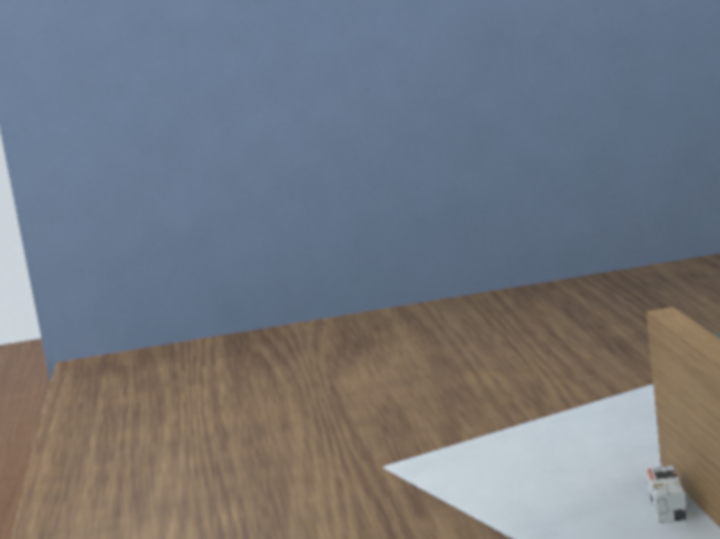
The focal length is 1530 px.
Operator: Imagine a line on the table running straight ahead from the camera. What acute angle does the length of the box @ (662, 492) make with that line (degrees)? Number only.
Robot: 5
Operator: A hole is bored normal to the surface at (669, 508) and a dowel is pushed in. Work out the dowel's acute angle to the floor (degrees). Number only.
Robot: 0
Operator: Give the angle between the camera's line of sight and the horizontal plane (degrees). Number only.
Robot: 12
